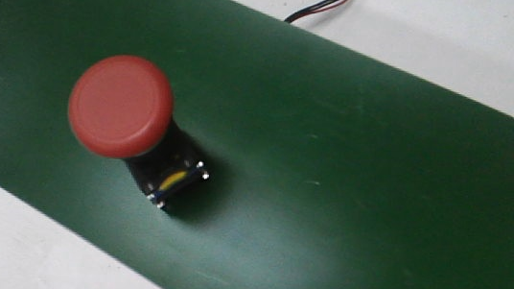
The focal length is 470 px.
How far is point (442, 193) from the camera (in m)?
0.21
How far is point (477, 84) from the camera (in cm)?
28.9
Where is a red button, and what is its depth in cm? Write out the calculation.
Pixel: (121, 103)
Edge pixels: (69, 102), (172, 110)
Apparent span = sqrt((172 - 69)^2 + (110 - 102)^2) = 103 px
Actual span: about 3.6 cm
Depth = focal length * actual span / apparent span = 470 * 3.6 / 103 = 16.4 cm
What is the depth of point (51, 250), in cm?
30.8
